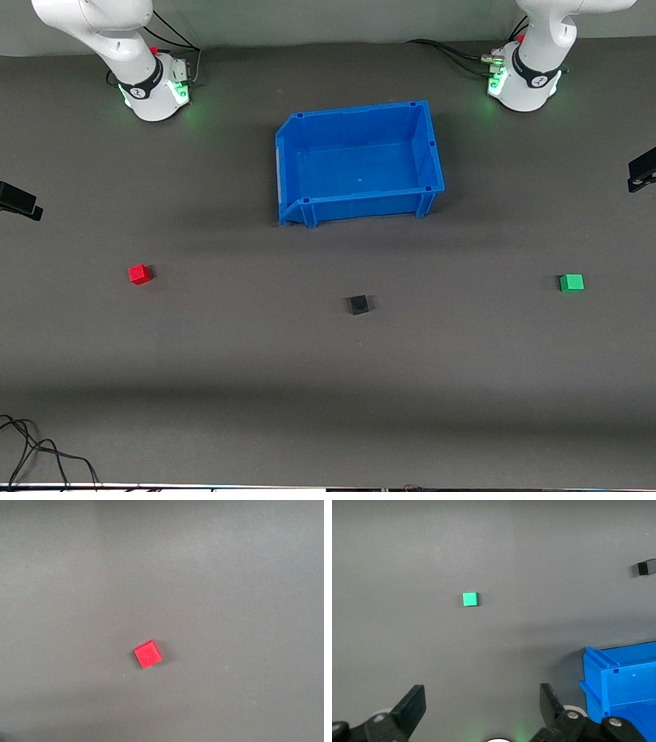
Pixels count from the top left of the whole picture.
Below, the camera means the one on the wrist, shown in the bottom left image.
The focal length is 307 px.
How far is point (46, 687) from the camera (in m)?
0.590
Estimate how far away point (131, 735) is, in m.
0.604
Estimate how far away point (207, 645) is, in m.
0.558
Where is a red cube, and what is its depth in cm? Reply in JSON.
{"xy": [148, 654], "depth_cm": 55.2}
